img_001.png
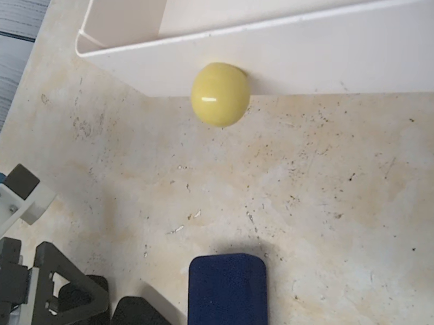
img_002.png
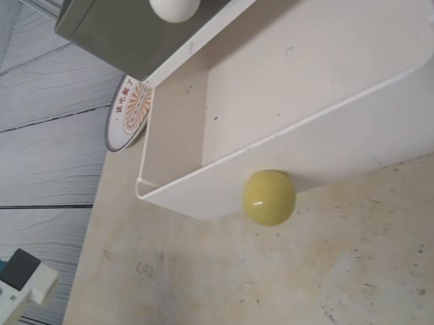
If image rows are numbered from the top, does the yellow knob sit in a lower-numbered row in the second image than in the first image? no
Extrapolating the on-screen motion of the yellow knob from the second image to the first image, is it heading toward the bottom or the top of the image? the top
